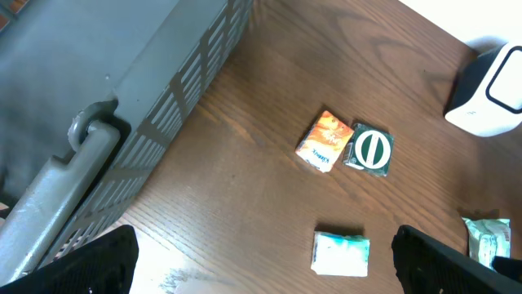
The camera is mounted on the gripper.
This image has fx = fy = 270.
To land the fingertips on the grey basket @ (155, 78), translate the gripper 71 millimetres to the left, 36 millimetres up and 106 millimetres forward.
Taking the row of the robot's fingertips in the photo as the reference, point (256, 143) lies above it.
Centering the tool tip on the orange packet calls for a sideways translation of 86 millimetres to the right.
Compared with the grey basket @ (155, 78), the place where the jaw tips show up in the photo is lower.
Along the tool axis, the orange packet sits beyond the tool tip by 266 millimetres.
